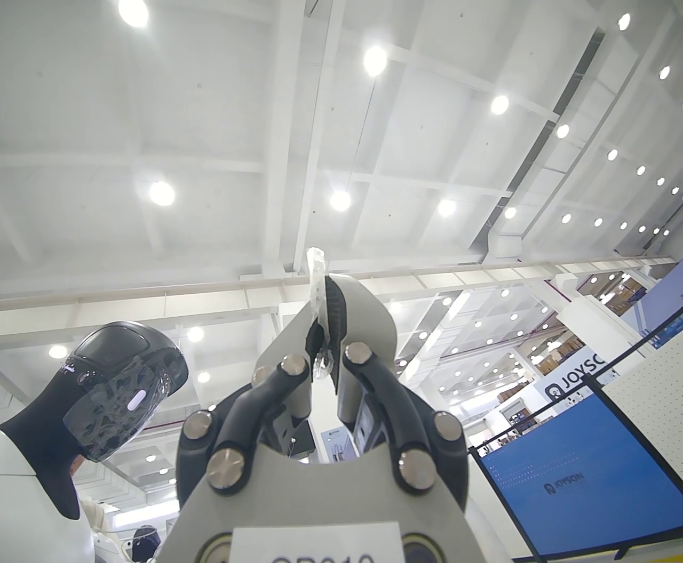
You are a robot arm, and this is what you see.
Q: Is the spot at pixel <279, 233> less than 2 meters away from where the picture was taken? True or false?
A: False.
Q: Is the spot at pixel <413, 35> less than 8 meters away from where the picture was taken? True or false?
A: True.
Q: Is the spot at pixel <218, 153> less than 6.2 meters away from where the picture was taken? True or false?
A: True.
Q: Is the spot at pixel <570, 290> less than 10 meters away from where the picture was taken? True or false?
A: True.
